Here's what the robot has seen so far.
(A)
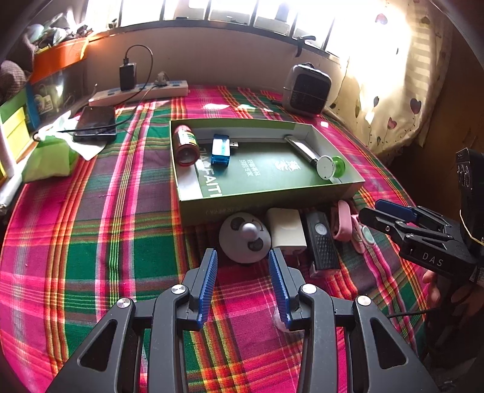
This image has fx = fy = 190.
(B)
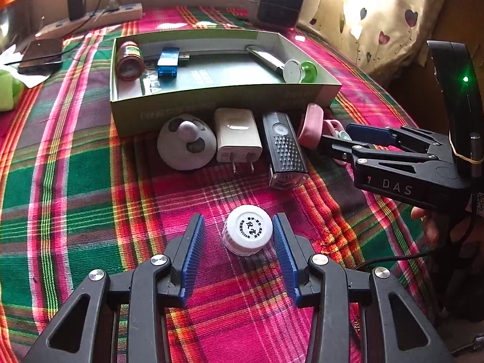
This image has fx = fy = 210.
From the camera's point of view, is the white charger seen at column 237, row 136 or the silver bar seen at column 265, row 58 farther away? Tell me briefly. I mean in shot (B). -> The farther one is the silver bar.
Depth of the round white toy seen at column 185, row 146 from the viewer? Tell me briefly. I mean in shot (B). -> Maybe 140 mm.
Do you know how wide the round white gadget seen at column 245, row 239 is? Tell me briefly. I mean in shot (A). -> Around 40 mm, I'd say.
